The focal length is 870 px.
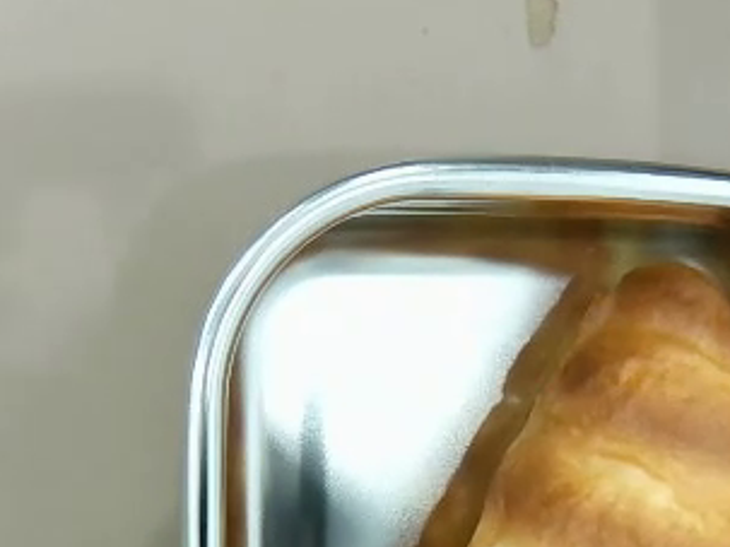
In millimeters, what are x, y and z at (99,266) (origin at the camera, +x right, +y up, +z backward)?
(-47, 2, -153)

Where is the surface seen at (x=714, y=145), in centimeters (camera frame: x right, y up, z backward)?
(7.6, 2.9, -18.0)

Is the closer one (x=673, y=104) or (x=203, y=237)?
(x=203, y=237)

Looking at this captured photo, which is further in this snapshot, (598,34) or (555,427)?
(598,34)

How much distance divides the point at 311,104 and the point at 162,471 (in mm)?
74

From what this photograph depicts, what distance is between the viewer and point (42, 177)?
15.0 cm

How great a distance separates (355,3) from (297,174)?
3.5cm

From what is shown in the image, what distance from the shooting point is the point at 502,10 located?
0.549 ft

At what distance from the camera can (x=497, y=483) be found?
0.158 m

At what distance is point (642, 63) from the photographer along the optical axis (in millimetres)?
175

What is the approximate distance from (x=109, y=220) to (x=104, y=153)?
12 mm

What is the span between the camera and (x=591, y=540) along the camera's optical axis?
13.8cm

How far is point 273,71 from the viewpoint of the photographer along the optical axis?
158 millimetres

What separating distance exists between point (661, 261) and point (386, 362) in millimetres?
59

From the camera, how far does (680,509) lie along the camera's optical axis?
140mm

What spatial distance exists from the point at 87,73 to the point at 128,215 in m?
0.027

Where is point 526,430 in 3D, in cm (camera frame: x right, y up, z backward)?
(3.0, -2.9, -16.0)

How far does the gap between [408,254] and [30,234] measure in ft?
0.226

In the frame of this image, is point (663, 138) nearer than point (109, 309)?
No

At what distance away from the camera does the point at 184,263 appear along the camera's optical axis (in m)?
0.156

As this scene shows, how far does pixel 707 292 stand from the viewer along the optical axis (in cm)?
16.2
